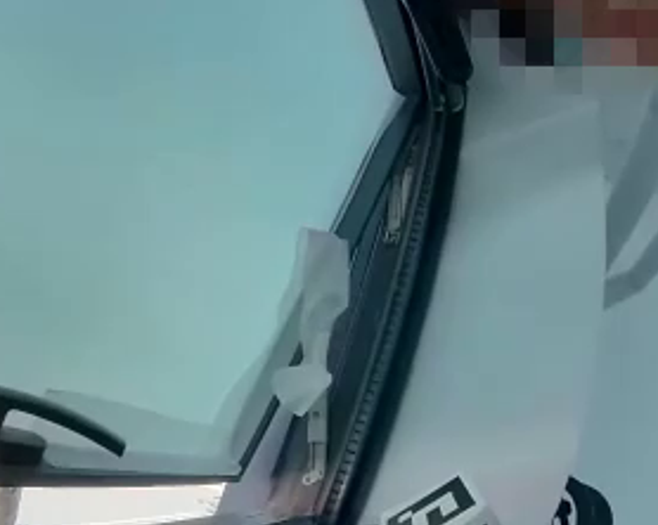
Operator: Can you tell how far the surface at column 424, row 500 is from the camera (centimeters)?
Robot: About 17.5 cm
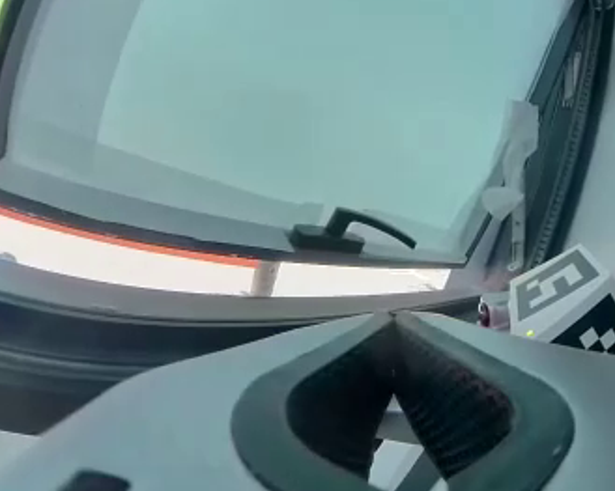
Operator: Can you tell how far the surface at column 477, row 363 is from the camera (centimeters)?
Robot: About 6.9 cm
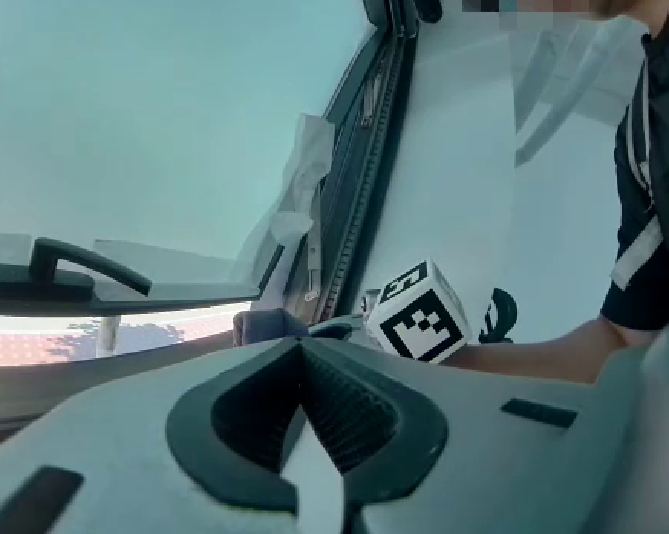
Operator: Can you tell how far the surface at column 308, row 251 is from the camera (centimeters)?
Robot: About 47.5 cm
